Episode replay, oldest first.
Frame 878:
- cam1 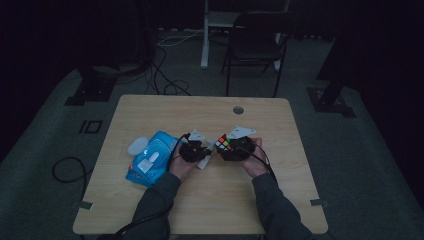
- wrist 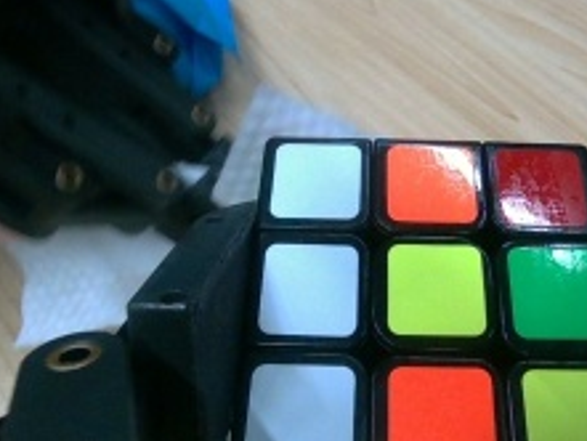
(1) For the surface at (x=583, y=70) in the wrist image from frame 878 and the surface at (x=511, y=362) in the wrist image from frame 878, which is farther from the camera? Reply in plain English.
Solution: I'd go with the surface at (x=583, y=70) in the wrist image from frame 878.
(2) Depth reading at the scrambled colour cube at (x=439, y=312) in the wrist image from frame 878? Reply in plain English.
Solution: Somewhere near 74 millimeters.
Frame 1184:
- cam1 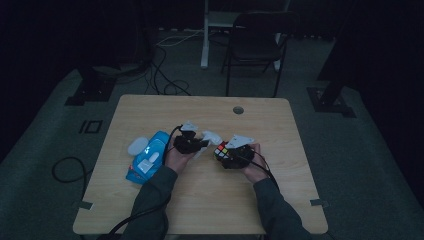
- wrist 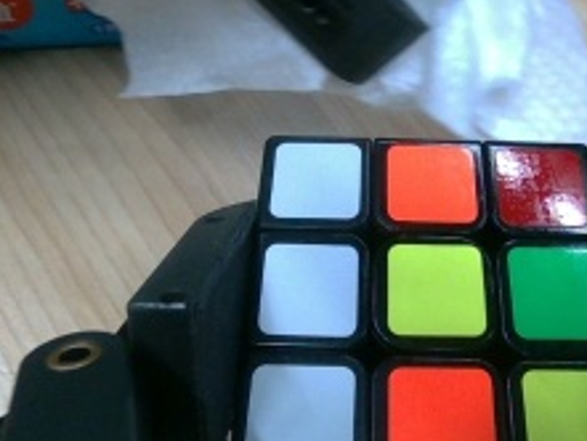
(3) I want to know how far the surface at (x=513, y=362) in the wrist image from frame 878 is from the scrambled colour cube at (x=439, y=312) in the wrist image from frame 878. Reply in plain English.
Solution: I'd say 11 millimeters.
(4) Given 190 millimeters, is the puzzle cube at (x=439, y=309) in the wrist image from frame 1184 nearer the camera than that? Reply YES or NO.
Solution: YES
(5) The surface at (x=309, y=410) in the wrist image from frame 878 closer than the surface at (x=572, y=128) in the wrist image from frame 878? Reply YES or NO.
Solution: YES
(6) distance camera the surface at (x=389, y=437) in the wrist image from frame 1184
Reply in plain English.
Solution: 77 millimeters.
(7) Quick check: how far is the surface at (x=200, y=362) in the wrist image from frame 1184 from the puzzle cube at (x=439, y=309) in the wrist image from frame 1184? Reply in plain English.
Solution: Somewhere around 35 millimeters.
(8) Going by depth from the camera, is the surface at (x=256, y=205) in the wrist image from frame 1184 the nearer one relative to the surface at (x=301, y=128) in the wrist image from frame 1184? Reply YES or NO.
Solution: YES
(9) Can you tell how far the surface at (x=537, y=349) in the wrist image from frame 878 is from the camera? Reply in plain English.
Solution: It's about 71 millimeters away.
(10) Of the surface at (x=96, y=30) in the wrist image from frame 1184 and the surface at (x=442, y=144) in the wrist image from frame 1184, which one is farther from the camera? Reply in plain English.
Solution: I think the surface at (x=96, y=30) in the wrist image from frame 1184.
